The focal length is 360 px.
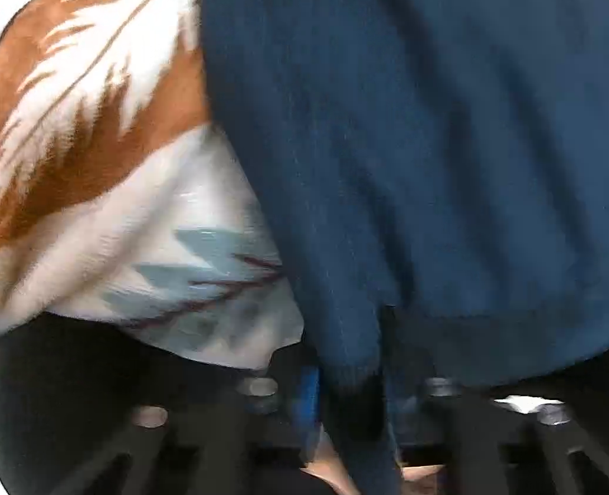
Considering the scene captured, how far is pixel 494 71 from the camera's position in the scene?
10.6cm

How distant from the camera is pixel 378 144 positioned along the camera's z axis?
0.355ft

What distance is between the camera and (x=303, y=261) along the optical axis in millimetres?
93

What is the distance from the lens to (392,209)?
0.112 meters

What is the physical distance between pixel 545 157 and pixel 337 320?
0.096m

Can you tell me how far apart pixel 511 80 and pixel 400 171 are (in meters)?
0.056

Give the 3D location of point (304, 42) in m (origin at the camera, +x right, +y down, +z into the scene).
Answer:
(-0.001, -0.062, 0.098)

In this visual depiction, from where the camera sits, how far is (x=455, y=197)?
0.376 feet

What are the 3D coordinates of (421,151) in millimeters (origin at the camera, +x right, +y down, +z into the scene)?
(38, -32, 113)

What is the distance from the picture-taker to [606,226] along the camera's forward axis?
4.38 inches

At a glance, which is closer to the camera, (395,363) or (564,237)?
(395,363)

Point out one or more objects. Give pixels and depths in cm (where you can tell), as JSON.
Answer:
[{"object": "plush leaf-print blanket", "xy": [71, 85]}, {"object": "navy jacket", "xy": [443, 102], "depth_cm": 11.0}]

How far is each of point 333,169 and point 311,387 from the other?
0.060m

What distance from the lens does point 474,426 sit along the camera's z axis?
0.203 ft

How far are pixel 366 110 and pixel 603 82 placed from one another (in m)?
0.112

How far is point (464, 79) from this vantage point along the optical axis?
106 mm
